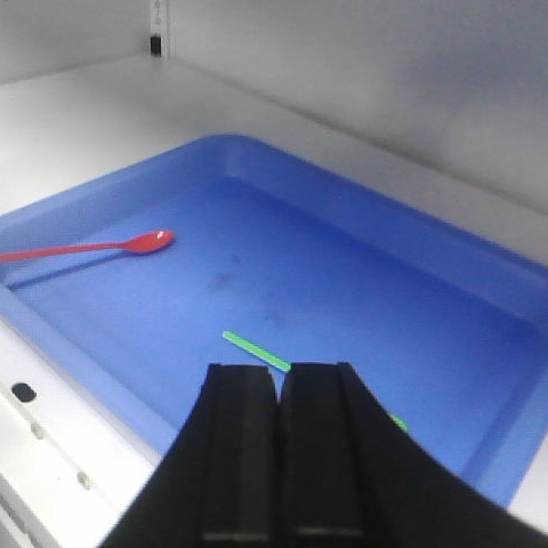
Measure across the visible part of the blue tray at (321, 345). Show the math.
Real span: about 33.0 cm
Edges: (15, 211), (539, 441)
Apparent span = sqrt((539 - 15)^2 + (441 - 211)^2) = 572 px
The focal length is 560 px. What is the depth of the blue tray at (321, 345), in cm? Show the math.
Depth = focal length * real span / apparent span = 560 * 33.0 / 572 = 32.3 cm
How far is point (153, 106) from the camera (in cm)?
60.2
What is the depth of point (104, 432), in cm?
27.5
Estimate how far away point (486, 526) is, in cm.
6.5
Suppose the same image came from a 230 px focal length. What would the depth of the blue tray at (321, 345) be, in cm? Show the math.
Depth = focal length * real span / apparent span = 230 * 33.0 / 572 = 13.3 cm
